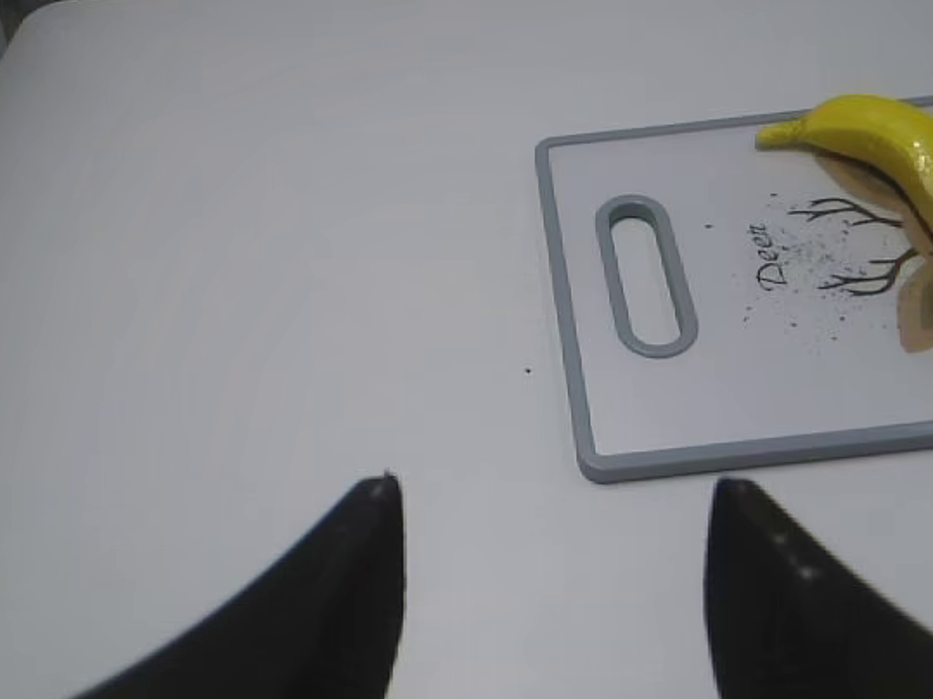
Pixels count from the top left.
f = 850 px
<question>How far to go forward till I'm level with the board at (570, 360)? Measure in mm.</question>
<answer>280 mm</answer>
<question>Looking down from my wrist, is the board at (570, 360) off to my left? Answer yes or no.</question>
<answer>no</answer>
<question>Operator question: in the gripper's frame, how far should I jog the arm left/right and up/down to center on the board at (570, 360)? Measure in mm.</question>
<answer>right by 11 mm / down by 92 mm</answer>
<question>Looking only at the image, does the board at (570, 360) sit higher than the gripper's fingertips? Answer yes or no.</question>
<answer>yes</answer>
